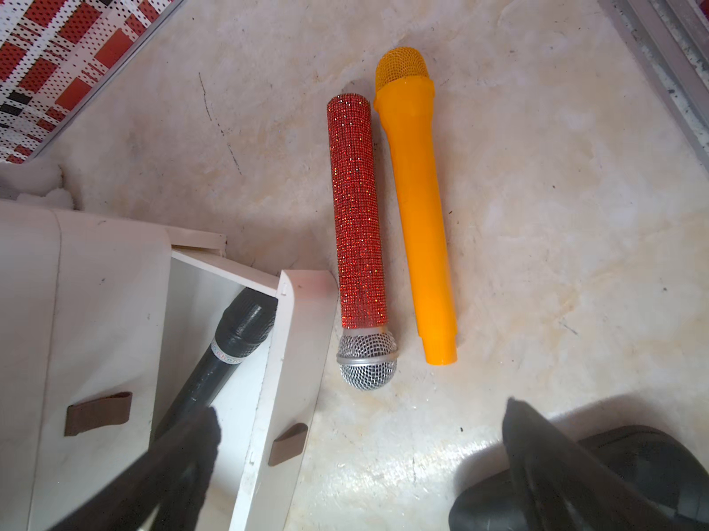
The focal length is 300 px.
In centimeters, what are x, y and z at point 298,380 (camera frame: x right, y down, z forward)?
(-4.9, 9.3, 26.3)

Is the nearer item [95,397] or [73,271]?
[73,271]

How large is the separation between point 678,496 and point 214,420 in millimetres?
257

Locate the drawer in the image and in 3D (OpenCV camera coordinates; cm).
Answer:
[297,322], at (-4.6, 4.3, 24.2)

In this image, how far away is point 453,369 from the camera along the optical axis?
9.88 inches

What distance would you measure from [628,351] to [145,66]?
61.7cm

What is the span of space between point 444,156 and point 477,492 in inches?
9.88

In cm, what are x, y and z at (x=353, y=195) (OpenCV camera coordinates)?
(0.0, -5.6, 25.4)

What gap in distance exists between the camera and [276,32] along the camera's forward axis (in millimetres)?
332

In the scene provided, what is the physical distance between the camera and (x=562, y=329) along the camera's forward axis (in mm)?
222

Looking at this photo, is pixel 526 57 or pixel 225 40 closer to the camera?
pixel 526 57

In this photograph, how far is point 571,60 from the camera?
8.85 inches

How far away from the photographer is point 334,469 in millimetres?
290

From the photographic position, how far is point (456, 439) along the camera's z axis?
9.77 inches

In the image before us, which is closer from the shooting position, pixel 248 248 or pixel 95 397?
pixel 95 397

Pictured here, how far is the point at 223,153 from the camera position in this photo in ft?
1.165

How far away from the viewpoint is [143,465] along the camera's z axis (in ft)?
0.229

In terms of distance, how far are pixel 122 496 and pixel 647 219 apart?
0.299 metres

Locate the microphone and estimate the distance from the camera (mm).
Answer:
(229, 359), 288 mm
